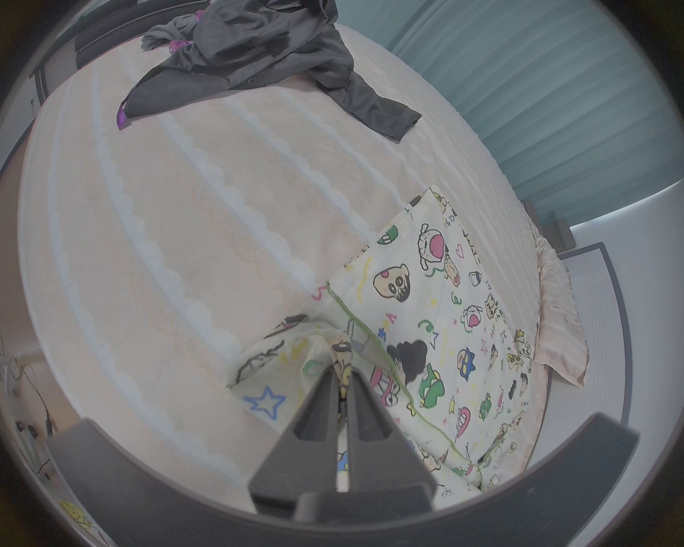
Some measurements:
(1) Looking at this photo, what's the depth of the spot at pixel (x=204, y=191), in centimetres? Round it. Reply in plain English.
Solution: The distance between the lens and the spot at pixel (x=204, y=191) is 12 centimetres.
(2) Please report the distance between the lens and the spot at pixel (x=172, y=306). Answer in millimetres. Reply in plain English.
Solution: The spot at pixel (x=172, y=306) appears at a camera distance of 97 millimetres.
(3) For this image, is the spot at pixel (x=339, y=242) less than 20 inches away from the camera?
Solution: yes
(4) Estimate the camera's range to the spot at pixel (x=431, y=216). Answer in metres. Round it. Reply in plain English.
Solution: The spot at pixel (x=431, y=216) appears at a camera distance of 0.22 metres.
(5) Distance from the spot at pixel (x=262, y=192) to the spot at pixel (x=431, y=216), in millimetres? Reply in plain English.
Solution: The 3D distance between the spot at pixel (x=431, y=216) and the spot at pixel (x=262, y=192) comes to 196 millimetres.
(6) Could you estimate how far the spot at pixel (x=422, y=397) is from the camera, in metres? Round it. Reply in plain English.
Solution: The z-distance from the camera to the spot at pixel (x=422, y=397) is 0.16 metres.
